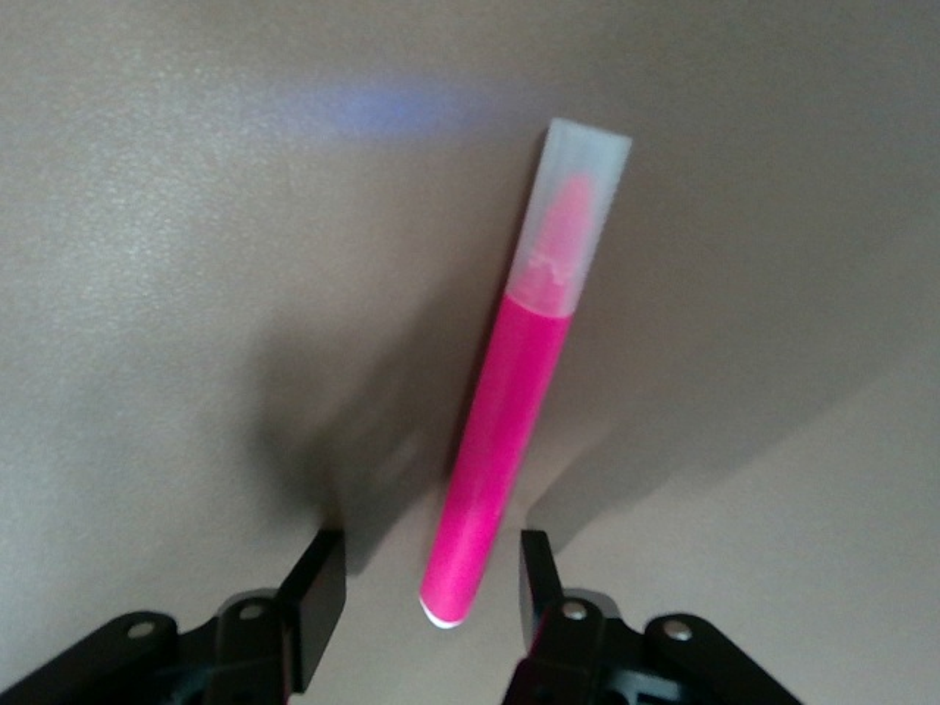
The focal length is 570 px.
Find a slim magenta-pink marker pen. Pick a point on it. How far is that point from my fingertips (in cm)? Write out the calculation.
Where the fingertips would meet: at (436, 561), depth ≈ 16.4 cm
Slim magenta-pink marker pen: at (582, 162), depth ≈ 10.8 cm
Ahead = object depth - fingertip depth = 10.8 - 16.4 = -5.6 cm
Right of the fingertips ≈ 3.2 cm
Down from the fingertips ≈ -9.7 cm
Total distance = √(ahead² + right² + down²) = √((-5.6)² + 3.2² + (-9.7)²) = 11.6 cm
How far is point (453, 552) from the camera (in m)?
0.147
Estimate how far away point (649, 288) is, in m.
0.128
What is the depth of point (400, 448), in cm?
14.2
